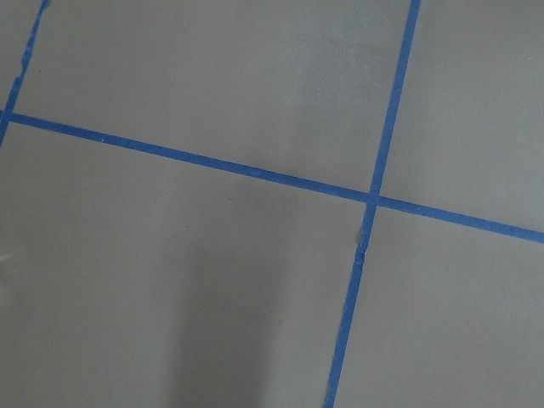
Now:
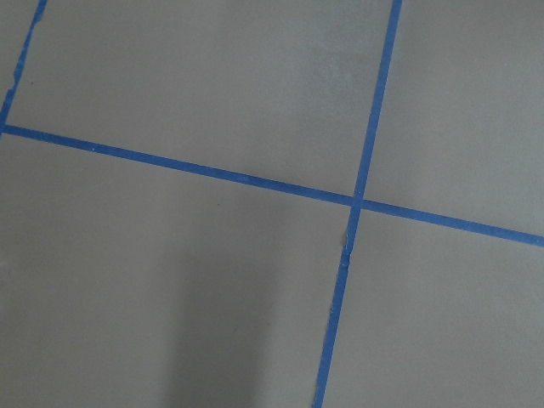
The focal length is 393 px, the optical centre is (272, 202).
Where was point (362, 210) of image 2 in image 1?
[378, 207]
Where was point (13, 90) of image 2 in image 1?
[20, 78]
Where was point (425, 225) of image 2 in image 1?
[443, 224]
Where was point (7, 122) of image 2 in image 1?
[14, 111]
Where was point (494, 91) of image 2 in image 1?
[517, 86]
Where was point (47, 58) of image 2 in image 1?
[55, 45]
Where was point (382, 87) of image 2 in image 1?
[401, 80]
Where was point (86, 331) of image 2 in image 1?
[93, 326]
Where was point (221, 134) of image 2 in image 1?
[233, 126]
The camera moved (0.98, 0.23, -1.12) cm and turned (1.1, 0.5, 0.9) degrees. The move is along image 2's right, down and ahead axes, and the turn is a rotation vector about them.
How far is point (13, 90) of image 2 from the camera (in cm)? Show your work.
In image 1: (20, 78)
Lens distortion: small
Without the rotation = (20, 78) rotated by (-1.1, -0.5, -0.9) degrees = (15, 90)
Shift in x = 15 − 13 = 2 px, too small to triangulate
Estimated depth ≈ 44.3 cm
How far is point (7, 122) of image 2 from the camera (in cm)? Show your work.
In image 1: (14, 111)
Lens distortion: small
Without the rotation = (14, 111) rotated by (-1.1, -0.5, -0.9) degrees = (9, 123)
Shift in x = 9 − 7 = 2 px, too small to triangulate
Estimated depth ≈ 43.7 cm
